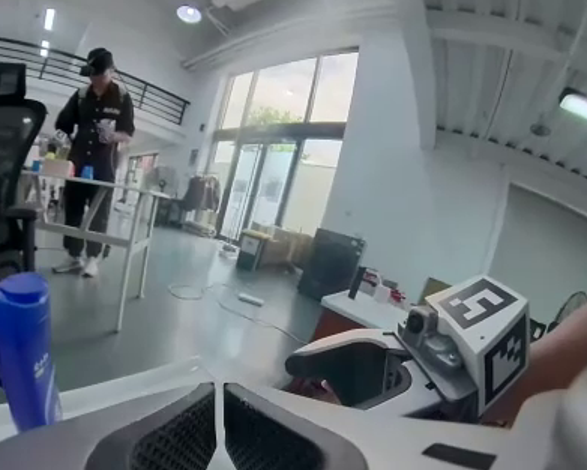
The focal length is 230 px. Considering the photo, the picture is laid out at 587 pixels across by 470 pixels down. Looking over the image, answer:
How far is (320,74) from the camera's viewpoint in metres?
4.342

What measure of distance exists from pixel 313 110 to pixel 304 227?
227.0 centimetres

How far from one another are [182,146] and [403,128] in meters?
5.211

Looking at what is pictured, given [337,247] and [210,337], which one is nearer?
[210,337]

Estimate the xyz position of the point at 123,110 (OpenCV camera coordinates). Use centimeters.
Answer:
(-111.6, -96.1, 124.0)

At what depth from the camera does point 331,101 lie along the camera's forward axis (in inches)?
164.59

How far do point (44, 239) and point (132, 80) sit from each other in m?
4.873

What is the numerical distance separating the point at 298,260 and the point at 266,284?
1.439 meters

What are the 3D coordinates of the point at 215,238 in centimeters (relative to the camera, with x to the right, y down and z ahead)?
(-178.0, 4.3, 504.2)

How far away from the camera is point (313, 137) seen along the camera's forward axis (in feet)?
13.869

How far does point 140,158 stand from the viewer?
5.924 meters

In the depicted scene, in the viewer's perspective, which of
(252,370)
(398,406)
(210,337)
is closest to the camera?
(398,406)

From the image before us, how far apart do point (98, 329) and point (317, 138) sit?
433.6 cm

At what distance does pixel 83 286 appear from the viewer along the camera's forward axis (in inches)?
42.20

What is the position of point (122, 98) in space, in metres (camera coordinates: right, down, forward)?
(-1.112, -1.049, 1.212)

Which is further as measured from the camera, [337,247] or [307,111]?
[307,111]

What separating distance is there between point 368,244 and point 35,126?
3.561 metres

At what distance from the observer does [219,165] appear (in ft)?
17.421

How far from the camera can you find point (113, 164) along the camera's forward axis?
1.269 metres

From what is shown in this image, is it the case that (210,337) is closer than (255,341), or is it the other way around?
(210,337)

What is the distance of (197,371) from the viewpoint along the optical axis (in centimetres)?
29.0

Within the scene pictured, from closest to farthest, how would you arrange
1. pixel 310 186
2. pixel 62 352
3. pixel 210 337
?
pixel 62 352
pixel 210 337
pixel 310 186

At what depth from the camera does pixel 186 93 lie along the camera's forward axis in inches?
219.05
